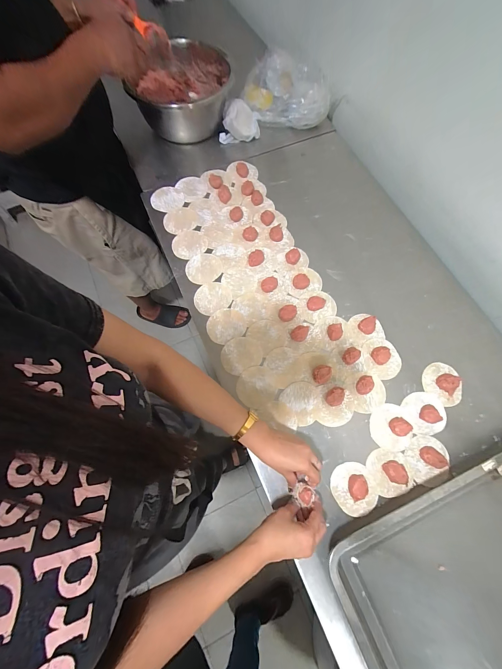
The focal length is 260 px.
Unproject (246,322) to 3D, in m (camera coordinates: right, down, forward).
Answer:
(-0.010, -0.027, 0.572)

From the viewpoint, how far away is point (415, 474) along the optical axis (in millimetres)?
481

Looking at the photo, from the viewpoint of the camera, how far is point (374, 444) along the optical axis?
1.630 feet

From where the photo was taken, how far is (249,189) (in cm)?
67.4

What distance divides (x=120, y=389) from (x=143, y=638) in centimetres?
28.2

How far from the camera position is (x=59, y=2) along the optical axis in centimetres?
62.9

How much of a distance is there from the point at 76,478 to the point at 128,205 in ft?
2.523

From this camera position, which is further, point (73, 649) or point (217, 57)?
point (217, 57)

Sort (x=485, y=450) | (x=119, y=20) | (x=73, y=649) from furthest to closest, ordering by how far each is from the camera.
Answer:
(x=119, y=20) > (x=485, y=450) > (x=73, y=649)

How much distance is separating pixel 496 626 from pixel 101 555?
29.39 inches

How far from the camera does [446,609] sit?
439 millimetres

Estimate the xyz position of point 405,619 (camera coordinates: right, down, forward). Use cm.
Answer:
(24.6, 45.6, 41.9)

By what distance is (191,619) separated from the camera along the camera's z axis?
29.9 centimetres

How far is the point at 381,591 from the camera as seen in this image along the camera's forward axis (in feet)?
1.438

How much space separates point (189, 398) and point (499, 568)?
725 mm

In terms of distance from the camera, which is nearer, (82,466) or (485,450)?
(82,466)

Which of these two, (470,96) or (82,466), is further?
(470,96)

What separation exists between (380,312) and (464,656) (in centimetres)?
57.6

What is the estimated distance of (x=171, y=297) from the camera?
149.6cm

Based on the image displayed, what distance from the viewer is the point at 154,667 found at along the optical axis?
0.271 metres

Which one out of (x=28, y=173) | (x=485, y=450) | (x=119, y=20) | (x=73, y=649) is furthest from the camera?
(x=28, y=173)

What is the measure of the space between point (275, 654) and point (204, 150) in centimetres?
173.1

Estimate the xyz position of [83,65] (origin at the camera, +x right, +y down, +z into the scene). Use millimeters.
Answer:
(-409, -659, 641)
